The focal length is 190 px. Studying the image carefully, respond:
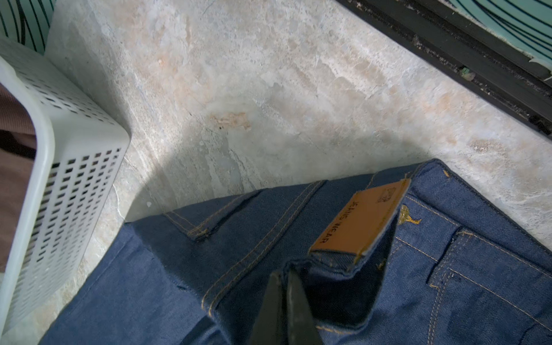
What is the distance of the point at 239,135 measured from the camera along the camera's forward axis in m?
0.228

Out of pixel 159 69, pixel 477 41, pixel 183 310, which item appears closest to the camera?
pixel 477 41

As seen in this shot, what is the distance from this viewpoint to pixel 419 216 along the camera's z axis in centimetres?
18.4

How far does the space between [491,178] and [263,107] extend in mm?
228

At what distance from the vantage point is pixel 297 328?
61 mm

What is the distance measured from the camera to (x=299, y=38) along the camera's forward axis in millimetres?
200

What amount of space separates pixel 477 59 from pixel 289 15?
17.8 centimetres

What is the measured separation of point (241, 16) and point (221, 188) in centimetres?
18.2

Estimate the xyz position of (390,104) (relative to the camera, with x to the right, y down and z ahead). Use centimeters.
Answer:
(10.9, -6.1, 18.9)

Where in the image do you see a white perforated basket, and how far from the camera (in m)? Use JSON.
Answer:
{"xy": [60, 178], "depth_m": 0.192}

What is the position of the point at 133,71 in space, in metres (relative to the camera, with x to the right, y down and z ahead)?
(-0.186, -0.119, 0.248)

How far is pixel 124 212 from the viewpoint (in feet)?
0.935

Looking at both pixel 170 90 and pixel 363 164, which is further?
pixel 170 90

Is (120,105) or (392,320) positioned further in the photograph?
(120,105)

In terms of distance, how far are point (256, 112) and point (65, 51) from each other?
0.954 ft

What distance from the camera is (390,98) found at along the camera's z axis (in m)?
0.188

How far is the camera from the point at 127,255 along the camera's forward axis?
0.932 ft

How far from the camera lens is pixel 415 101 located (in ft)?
0.603

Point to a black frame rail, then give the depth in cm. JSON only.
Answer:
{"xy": [477, 60], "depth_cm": 17.3}
